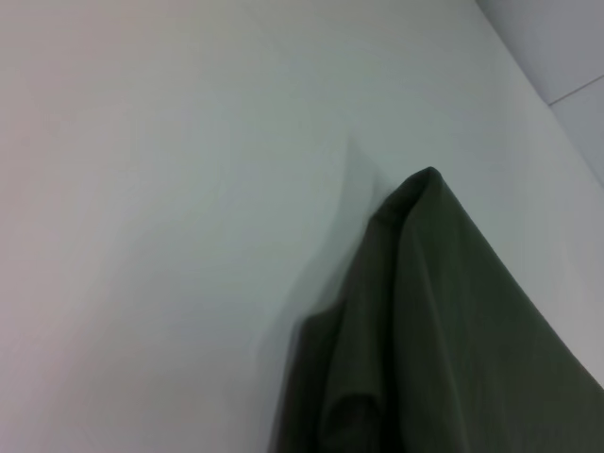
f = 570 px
Relative to the camera, the spot at 133,343 sits at a depth of 0.171 metres.
Relative to the camera, the spot at 594,111 sits at a depth of 0.945 metres.
Relative to the camera, the spot at 431,155 sits at a depth of 0.439 metres.
Relative to the camera, the spot at 332,109 sits at a depth of 0.342 metres.
Relative to the camera, the spot at 147,224 sits at a depth of 0.195 metres.
Relative to the camera, the spot at 505,170 sits at a depth of 0.585 metres.
Seen from the camera, the spot at 540,20 lies at a depth of 0.856 metres.
